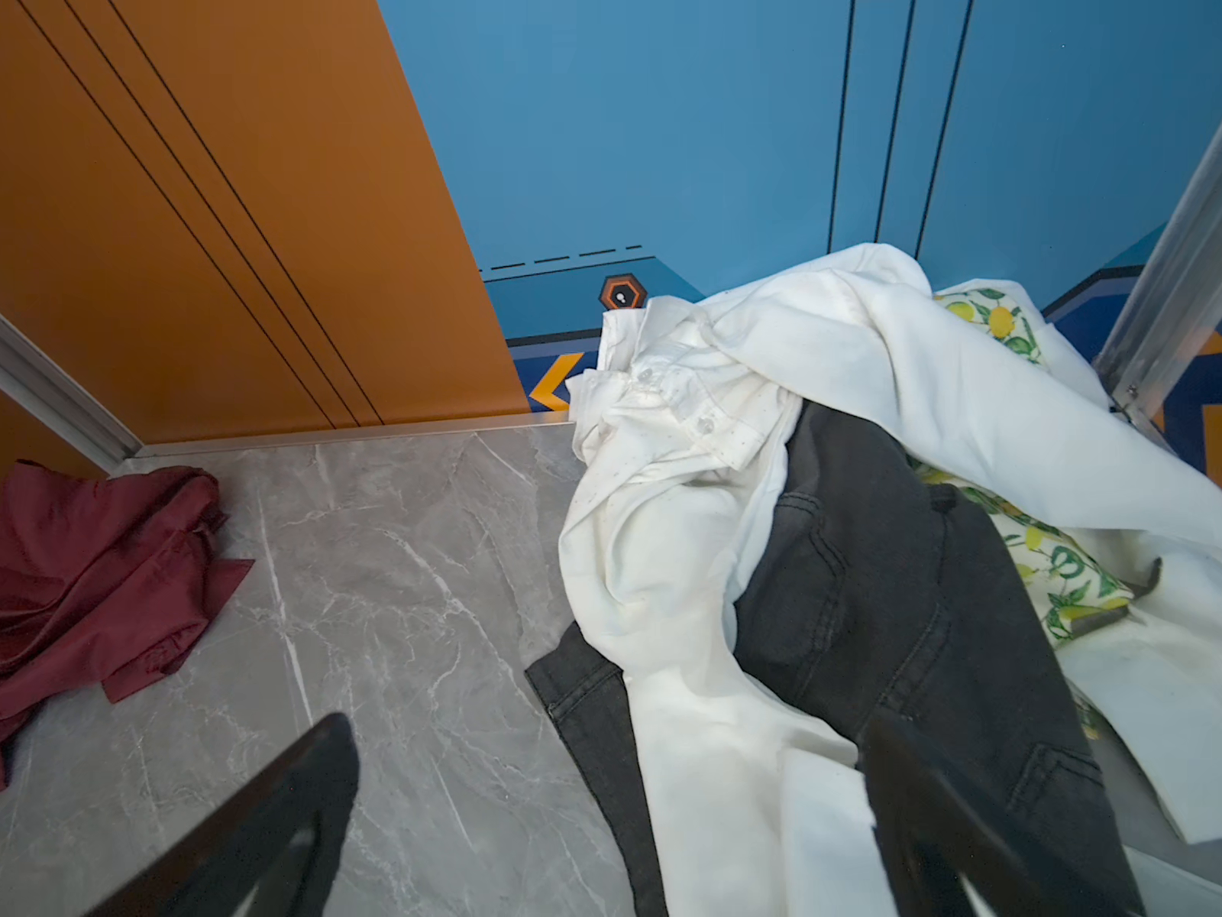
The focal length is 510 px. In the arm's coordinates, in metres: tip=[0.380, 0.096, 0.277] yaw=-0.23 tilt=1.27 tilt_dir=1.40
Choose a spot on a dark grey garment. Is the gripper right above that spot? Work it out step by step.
Dark grey garment: at (887, 616)
Spot straight below the gripper: (706, 914)
Gap right in the picture ≈ 0.110 m
Gap up in the picture ≈ 0.091 m
Picture right, in the arm's axes = (cos(yaw), sin(yaw)) = (cos(-0.23), sin(-0.23)) = (0.974, -0.228)
Picture up, in the arm's axes = (-sin(yaw), cos(yaw)) = (0.228, 0.974)
Move = gap right * picture right + gap up * picture up = 0.110 * (0.974, -0.228) + 0.091 * (0.228, 0.974) = (0.128, 0.064) m
New position = tip + move = (0.380, 0.096) + (0.128, 0.064) = (0.508, 0.160) m
Length of the move = sqrt(0.128^2 + 0.064^2) = 0.143 m
Lined up (within 0.02 m)? 0.143 >= 0.02, so no
